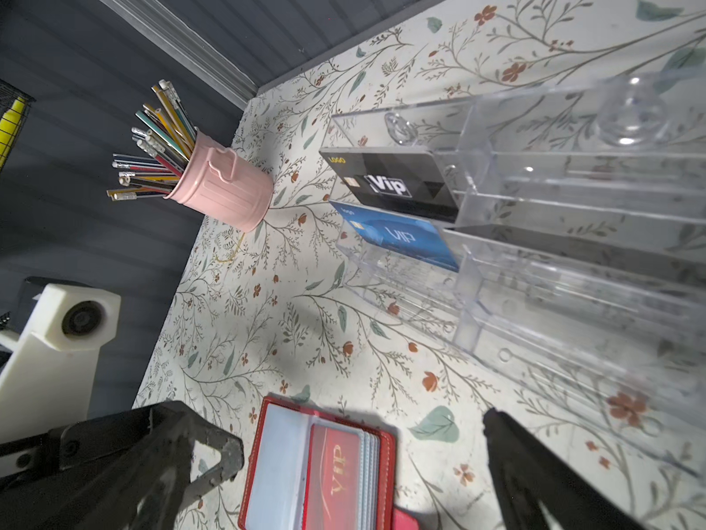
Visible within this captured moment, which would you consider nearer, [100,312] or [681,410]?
[681,410]

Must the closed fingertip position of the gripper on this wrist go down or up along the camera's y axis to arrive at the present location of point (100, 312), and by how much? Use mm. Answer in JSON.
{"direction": "up", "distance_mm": 23}

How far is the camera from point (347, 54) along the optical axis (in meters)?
0.392

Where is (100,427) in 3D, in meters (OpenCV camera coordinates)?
(-0.146, 0.087, 0.168)

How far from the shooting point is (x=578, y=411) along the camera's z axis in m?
0.151

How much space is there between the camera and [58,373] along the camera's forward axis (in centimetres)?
15.6

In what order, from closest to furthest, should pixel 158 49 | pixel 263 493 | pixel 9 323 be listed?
pixel 9 323 → pixel 263 493 → pixel 158 49

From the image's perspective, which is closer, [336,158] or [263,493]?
[336,158]

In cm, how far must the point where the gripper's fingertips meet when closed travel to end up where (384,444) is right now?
12.9

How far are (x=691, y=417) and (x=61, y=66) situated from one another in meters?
0.767

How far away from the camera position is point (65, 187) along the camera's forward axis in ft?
1.556

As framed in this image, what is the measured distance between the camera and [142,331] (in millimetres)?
582

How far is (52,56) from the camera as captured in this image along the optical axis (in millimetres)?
440

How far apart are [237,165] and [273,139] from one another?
0.112 m

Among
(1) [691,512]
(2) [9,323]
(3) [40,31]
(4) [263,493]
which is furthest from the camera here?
(3) [40,31]

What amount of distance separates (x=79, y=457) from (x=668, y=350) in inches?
11.62

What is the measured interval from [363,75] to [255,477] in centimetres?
41.5

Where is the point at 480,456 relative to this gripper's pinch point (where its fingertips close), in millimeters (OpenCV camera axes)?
(75, 53, 77)

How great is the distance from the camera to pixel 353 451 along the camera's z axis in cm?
20.9

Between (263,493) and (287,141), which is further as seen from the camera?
(287,141)

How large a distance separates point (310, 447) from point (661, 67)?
0.321m

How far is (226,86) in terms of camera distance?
599mm

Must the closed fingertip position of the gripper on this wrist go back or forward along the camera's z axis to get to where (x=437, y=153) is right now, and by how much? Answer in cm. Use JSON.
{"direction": "forward", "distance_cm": 3.0}

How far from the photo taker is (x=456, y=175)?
0.425 feet

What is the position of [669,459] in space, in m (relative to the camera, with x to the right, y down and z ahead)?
(0.132, 0.076, 0.129)

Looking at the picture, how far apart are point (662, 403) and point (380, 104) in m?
0.304

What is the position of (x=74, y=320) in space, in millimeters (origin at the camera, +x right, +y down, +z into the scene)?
(-154, 28, 159)
